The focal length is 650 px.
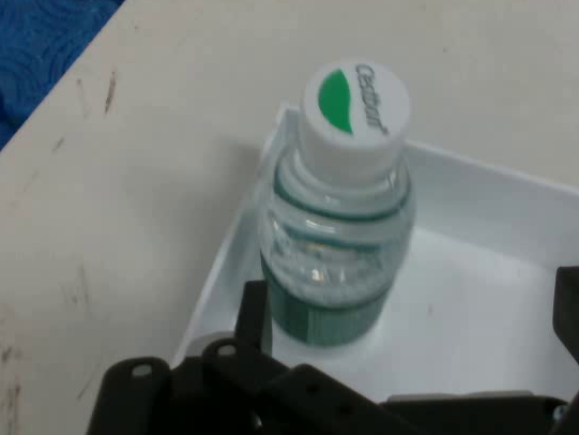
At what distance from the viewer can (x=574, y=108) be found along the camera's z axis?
1.390ft

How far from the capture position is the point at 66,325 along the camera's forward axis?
0.346m

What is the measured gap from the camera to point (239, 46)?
43.8 centimetres

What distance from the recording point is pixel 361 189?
206 millimetres

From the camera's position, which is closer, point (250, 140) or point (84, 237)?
point (84, 237)

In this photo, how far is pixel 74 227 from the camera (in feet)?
1.221

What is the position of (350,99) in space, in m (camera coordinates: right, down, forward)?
(0.018, -0.036, 0.193)

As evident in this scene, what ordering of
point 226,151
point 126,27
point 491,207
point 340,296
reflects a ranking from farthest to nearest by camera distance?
point 126,27, point 226,151, point 491,207, point 340,296

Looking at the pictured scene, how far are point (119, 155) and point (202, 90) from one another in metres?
0.069

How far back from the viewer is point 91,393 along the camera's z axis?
0.330 metres

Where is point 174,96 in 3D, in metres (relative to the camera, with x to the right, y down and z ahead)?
(-0.073, -0.077, 0.417)

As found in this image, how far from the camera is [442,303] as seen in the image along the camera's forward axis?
35.5 centimetres

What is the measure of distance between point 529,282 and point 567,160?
0.307ft

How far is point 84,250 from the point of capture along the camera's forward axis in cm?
36.6

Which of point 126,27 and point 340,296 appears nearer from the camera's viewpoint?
point 340,296

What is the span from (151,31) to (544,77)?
0.266 metres

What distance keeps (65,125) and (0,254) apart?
89 mm

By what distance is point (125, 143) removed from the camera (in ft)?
1.311

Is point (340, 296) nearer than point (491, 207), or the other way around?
point (340, 296)

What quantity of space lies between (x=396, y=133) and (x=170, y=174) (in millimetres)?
227

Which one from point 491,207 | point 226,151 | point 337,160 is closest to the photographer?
point 337,160

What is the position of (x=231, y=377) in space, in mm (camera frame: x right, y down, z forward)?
(-11, 31, 128)

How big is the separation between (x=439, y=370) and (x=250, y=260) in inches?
4.48
